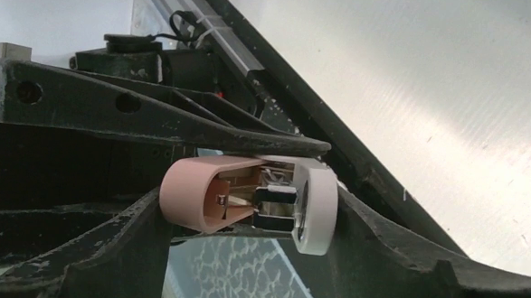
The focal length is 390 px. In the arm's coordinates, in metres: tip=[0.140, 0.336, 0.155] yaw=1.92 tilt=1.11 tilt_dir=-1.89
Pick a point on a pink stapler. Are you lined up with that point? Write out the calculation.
Pink stapler: pixel (247, 204)
Going straight down, the gripper lands at: (466, 136)
Offset right in the image: about 0.002 m
Offset up in the image: about -0.003 m
Image right, in the arm's axes = (cos(yaw), sin(yaw)) = (cos(1.92), sin(1.92)) = (-0.342, 0.940)
Image up, in the arm's axes = (-sin(yaw), cos(yaw)) = (-0.940, -0.342)
Move = offset right * image right + offset up * image up = 0.002 * (-0.342, 0.940) + (-0.003) * (-0.940, -0.342) = (0.002, 0.003) m
Target = tip + move = (0.140, 0.336) + (0.002, 0.003) = (0.142, 0.339) m
Length of the move = sqrt(0.002^2 + 0.003^2) = 0.004 m
Lined up (within 0.02 m)? 0.004 < 0.02, so yes
